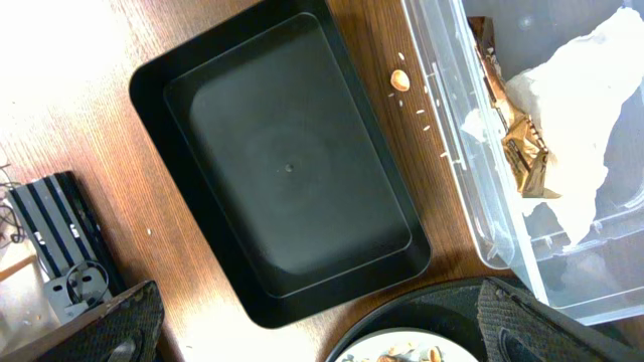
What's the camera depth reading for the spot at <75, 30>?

~31.2 centimeters

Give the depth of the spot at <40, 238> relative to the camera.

~33.6 centimeters

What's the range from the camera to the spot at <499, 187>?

~23.5 centimeters

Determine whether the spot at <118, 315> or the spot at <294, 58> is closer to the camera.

the spot at <118, 315>

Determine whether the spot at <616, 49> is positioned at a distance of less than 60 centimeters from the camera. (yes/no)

yes

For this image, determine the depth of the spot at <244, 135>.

~32.1 centimeters

